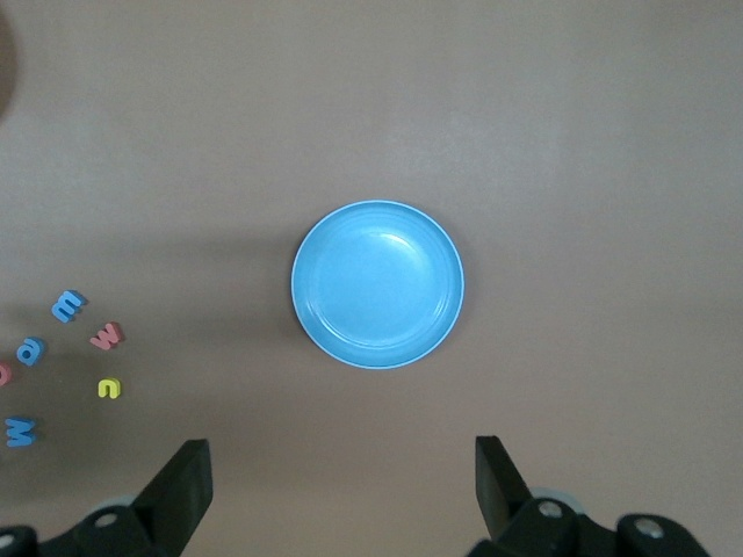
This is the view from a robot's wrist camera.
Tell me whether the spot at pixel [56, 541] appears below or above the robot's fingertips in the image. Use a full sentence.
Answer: The spot at pixel [56, 541] appears below the robot's fingertips in the image.
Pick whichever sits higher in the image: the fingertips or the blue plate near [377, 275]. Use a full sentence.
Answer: In the image, the blue plate near [377, 275] appears higher than the fingertips.
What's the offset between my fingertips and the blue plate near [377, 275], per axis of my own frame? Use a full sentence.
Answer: The hand-frame displacement from the fingertips to the blue plate is 19 mm right, 22 mm up and 375 mm forward.
